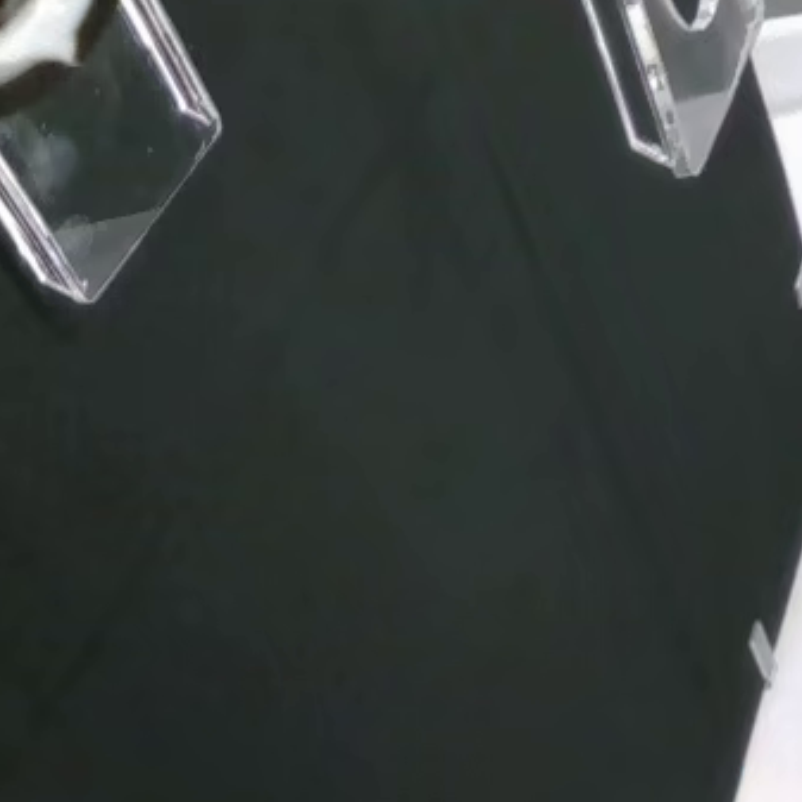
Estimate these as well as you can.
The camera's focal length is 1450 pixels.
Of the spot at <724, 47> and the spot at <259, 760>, the spot at <724, 47> is higher.
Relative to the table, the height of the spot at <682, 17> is 18 cm.
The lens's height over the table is 30 cm.
